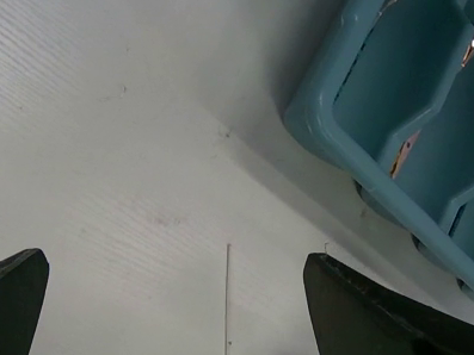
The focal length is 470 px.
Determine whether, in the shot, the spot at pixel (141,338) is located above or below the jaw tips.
below
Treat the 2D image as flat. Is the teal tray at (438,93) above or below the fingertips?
above
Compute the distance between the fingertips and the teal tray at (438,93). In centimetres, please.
35.2 centimeters
